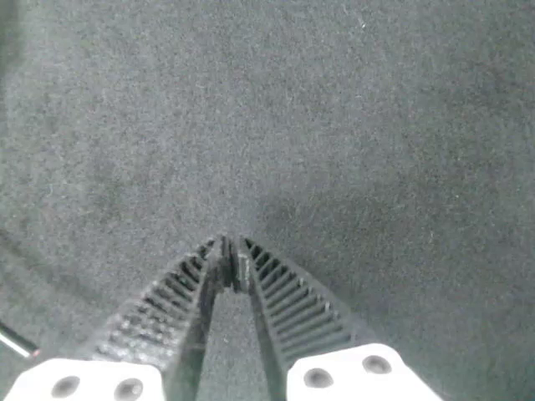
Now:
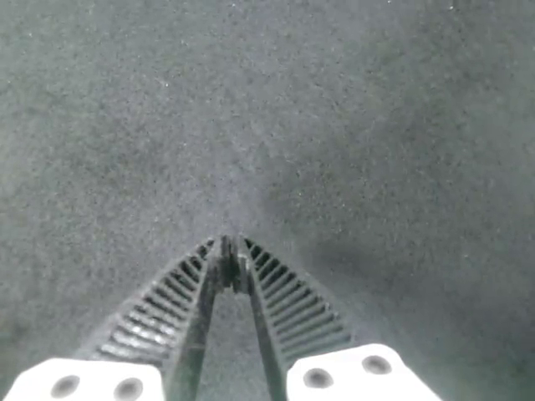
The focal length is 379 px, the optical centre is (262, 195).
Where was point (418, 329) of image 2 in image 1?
[513, 366]
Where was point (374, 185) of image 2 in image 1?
[531, 220]
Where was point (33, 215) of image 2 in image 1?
[168, 99]
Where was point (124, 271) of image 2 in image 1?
[247, 197]
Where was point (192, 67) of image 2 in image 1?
[397, 19]
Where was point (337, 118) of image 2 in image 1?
[523, 139]
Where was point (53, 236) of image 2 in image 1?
[182, 130]
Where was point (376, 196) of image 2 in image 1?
[529, 231]
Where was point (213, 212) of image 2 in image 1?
[362, 178]
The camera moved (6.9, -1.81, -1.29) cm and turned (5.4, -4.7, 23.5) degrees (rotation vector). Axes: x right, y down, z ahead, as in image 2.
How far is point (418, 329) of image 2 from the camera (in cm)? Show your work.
Same point in image 1: (513, 366)
Lens distortion: small
Without the rotation = (513, 366) rotated by (-5.4, 4.7, -23.5) degrees = (632, 288)
Shift in x = 632 - 418 = 214 px
Pixels from centre = 632 - 262 = 370 px
Depth = (focal length · move right - pixels from centre · move ahead) / shift = (379 · 6.9 - 370 · (-1.29)) / 214 = (2615.1 - (-477.3)) / 214 = 3092.4 / 214 = 14.5 cm
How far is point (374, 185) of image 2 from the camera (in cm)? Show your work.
Same point in image 1: (531, 220)
Lens distortion: small
Without the rotation = (531, 220) rotated by (-5.4, 4.7, -23.5) degrees = (573, 135)
Shift in x = 573 - 374 = 199 px
Pixels from centre = 573 - 262 = 311 px
Depth = (focal length · move right - pixels from centre · move ahead) / shift = (379 · 6.9 - 311 · (-1.29)) / 199 = (2615.1 - (-401.19)) / 199 = 3016.29 / 199 = 15.2 cm
